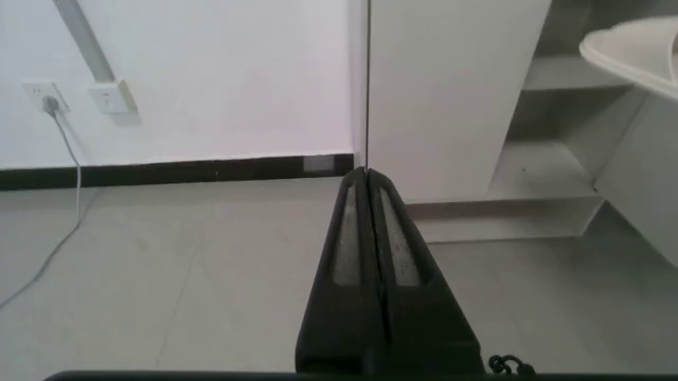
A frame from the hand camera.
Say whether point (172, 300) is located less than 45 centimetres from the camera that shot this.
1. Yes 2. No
2.
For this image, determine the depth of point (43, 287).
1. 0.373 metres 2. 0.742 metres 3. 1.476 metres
2.
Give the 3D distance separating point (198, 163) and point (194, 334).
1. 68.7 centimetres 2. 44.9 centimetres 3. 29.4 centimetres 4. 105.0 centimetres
2.
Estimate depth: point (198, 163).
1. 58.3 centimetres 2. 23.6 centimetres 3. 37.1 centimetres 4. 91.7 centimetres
4.
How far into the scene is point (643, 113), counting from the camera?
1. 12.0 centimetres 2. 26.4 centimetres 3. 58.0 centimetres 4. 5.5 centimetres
3.
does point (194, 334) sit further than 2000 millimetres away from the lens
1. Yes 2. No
2.
